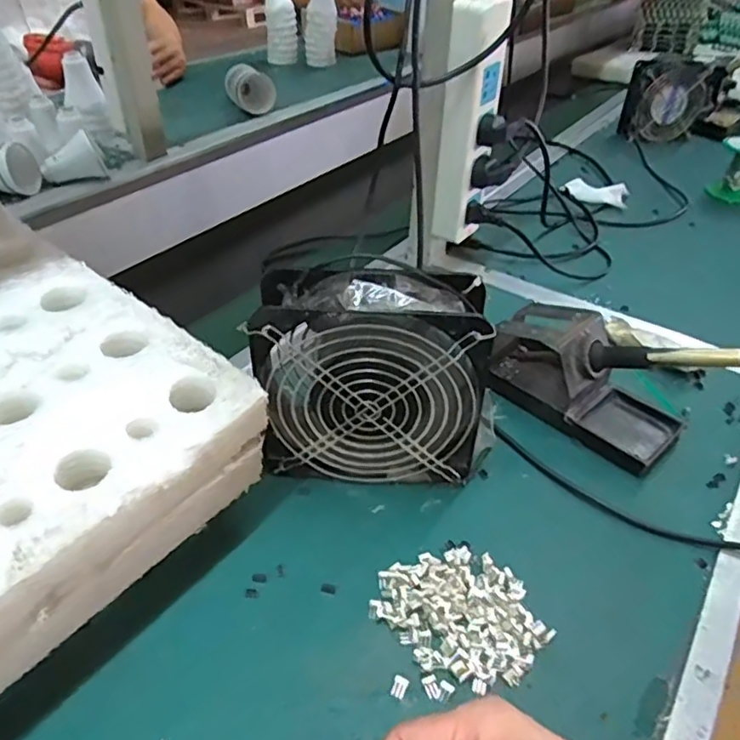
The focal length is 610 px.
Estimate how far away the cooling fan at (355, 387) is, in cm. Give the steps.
Endpoints: (245, 330), (495, 330)
Actual size ≈ 17.2 cm
Size in pixels = 495 - 245 = 250 px
Depth = focal length × actual size / size in pixels = 610 × 17.2 / 250 = 42.0 cm
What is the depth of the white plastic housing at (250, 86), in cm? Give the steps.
Endpoints: (225, 77), (275, 103)
Actual size ≈ 10.2 cm
Size in pixels = √((275 - 225)² + (103 - 77)²) = 56 px
Depth = focal length × actual size / size in pixels = 610 × 10.2 / 56 = 111.1 cm
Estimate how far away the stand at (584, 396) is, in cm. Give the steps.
Endpoints: (495, 327), (679, 437)
Actual size ≈ 17.3 cm
Size in pixels = √((679 - 495)² + (437 - 327)²) = 214 px
Depth = focal length × actual size / size in pixels = 610 × 17.3 / 214 = 49.3 cm
